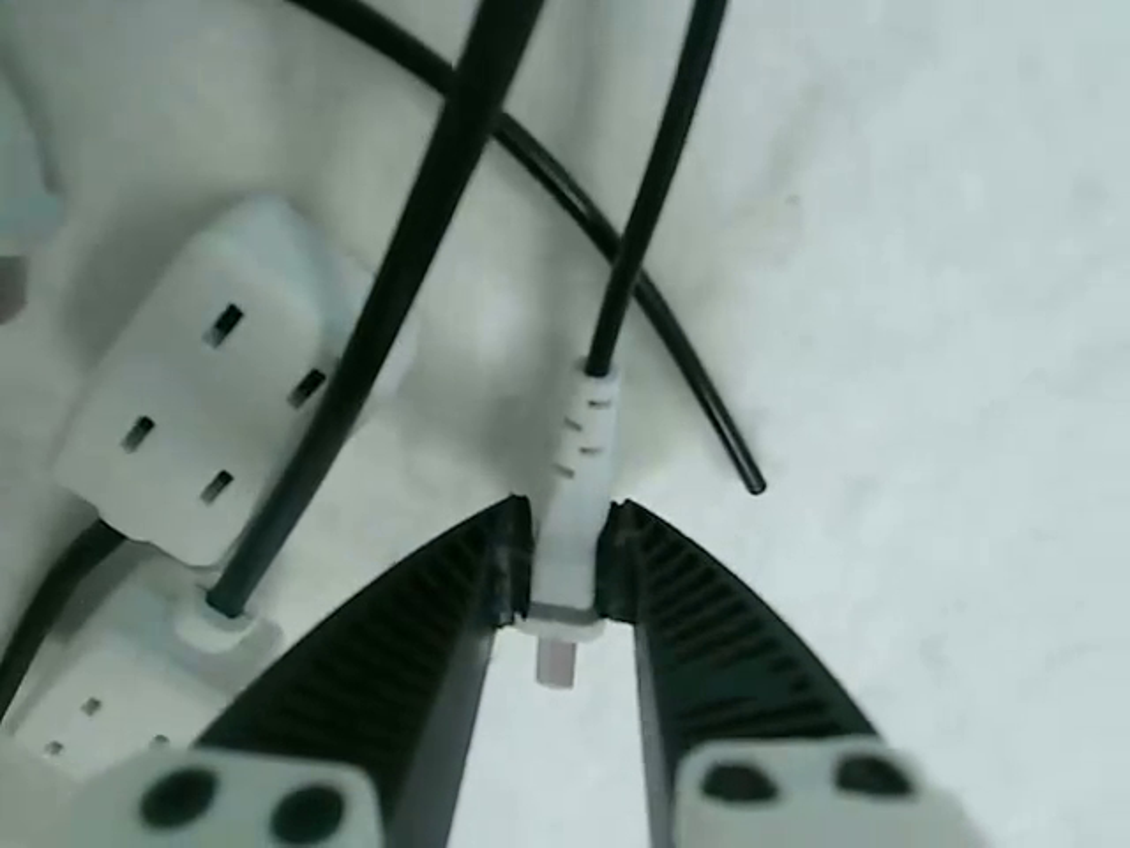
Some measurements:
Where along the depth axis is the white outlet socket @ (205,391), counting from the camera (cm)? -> ~10.7 cm
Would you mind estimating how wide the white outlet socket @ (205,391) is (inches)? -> ~1.0 in
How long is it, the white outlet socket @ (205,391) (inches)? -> ~2.1 in
